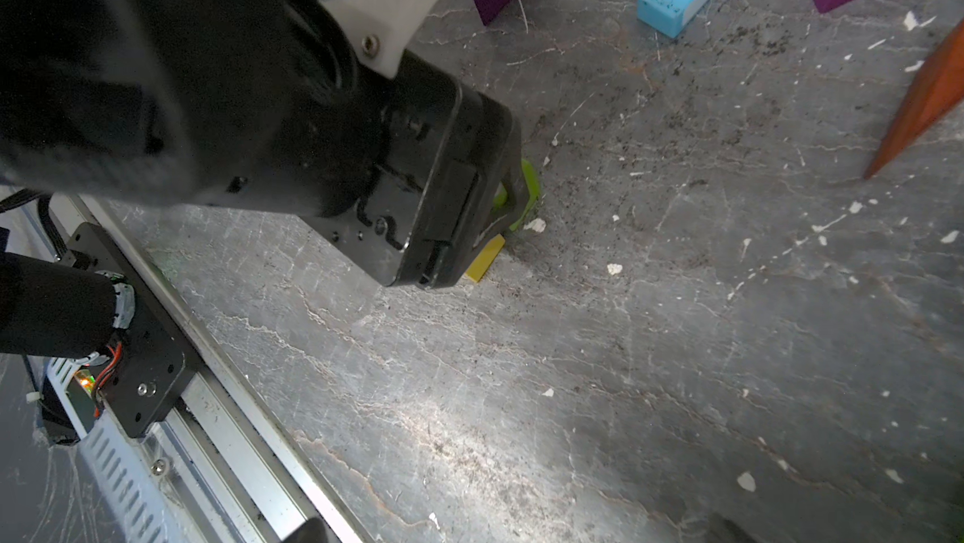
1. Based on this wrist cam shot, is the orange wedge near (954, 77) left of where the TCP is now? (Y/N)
N
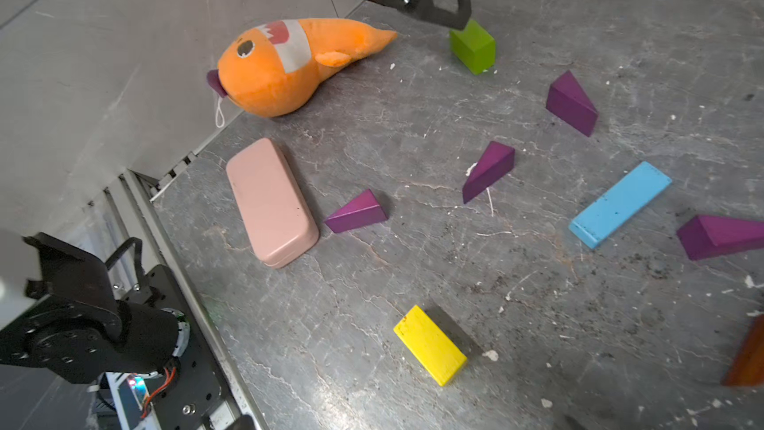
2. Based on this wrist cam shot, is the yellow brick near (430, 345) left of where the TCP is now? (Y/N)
N
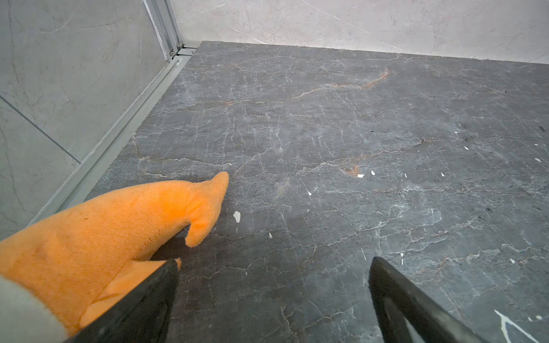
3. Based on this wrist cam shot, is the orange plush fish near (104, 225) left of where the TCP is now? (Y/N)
Y
